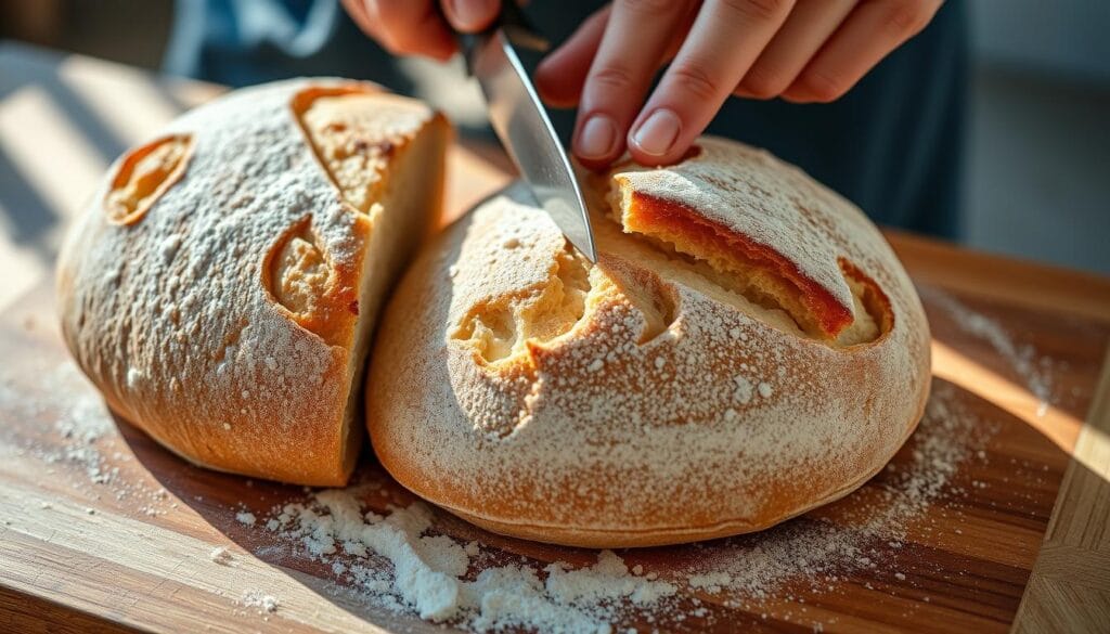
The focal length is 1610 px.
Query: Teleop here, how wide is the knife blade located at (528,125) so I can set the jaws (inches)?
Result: about 0.7 inches
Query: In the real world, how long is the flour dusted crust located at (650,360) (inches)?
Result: about 7.0 inches
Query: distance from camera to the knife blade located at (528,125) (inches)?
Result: about 21.8 inches
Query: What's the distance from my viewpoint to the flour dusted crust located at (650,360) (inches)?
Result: about 19.7 inches
